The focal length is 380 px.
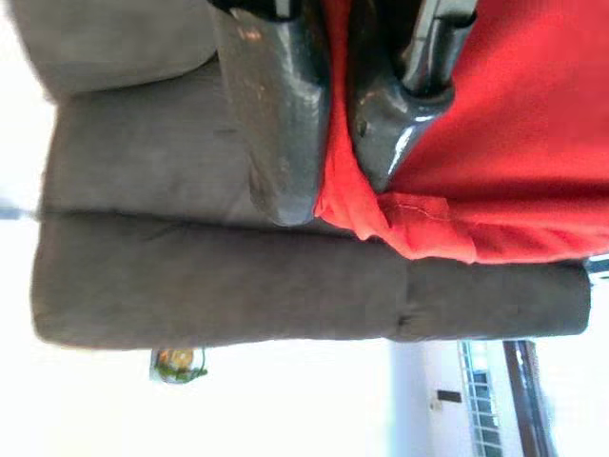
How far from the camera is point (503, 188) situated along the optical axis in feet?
0.30

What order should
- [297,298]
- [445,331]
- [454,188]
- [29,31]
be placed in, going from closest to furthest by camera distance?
1. [454,188]
2. [29,31]
3. [297,298]
4. [445,331]

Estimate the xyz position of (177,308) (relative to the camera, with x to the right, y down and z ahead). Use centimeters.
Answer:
(-20.8, 13.1, 60.1)

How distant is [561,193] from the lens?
94 millimetres

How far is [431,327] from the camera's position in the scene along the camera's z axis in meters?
0.88

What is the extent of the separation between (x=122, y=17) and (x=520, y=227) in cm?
56.4

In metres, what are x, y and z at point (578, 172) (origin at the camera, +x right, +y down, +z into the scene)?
(0.069, -0.014, 0.096)

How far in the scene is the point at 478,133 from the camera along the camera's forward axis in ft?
0.30

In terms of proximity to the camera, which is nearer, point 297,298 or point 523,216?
point 523,216

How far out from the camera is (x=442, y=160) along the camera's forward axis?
3.63 inches

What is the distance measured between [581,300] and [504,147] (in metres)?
1.22

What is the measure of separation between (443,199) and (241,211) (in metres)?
0.60

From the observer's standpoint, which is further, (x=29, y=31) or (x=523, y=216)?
(x=29, y=31)

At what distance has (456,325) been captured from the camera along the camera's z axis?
89.0 centimetres

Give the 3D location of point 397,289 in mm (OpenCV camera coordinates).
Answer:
(199, 139, 836)

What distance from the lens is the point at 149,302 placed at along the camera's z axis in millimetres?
582

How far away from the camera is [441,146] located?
0.09m

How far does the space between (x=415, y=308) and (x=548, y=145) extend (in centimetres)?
80.2

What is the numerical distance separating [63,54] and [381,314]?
2.414 ft

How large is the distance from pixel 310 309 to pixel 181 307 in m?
0.24

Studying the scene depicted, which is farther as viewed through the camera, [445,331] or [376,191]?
[445,331]

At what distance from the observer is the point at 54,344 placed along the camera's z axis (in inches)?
22.61

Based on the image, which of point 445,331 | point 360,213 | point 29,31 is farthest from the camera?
point 445,331
